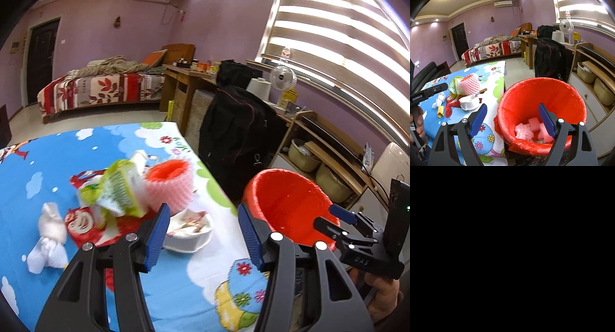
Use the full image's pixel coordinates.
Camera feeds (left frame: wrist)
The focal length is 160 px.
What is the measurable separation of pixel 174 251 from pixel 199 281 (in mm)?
58

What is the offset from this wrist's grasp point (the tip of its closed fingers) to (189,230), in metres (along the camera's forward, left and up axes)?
(0.073, 0.020, -0.051)

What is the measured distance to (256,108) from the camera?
719 mm

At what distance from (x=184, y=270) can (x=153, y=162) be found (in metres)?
0.244

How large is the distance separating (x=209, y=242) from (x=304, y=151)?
2.410 ft

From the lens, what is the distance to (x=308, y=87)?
0.788 metres

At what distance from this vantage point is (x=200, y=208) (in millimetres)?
282

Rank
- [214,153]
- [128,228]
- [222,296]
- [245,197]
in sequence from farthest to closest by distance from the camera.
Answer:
[214,153]
[245,197]
[128,228]
[222,296]

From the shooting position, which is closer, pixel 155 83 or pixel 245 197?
pixel 245 197

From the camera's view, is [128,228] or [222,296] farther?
[128,228]

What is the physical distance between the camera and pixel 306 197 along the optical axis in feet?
1.256

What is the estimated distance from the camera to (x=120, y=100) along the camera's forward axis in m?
1.769

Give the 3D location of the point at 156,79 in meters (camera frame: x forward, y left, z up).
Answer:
(1.869, 0.657, 1.232)

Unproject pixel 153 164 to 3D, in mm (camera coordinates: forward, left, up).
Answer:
(346, 116, 8)

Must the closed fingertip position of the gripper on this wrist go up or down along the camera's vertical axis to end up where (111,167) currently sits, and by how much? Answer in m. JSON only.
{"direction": "up", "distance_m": 0.035}

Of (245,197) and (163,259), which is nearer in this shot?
(163,259)

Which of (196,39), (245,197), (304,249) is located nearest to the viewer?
(304,249)

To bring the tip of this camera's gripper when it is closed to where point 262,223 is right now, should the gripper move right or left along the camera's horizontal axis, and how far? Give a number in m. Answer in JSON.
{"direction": "right", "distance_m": 0.036}

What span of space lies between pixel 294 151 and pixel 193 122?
995mm

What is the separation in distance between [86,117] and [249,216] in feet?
7.717

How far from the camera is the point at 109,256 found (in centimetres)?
6.3

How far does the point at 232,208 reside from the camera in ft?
0.983

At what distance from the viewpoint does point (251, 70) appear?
0.892 meters

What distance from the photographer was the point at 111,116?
1.762m

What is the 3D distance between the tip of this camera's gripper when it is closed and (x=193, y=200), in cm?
16.6

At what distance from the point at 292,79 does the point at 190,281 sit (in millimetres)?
967

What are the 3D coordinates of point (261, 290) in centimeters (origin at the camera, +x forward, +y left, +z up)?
(17.4, -8.7, -18.7)
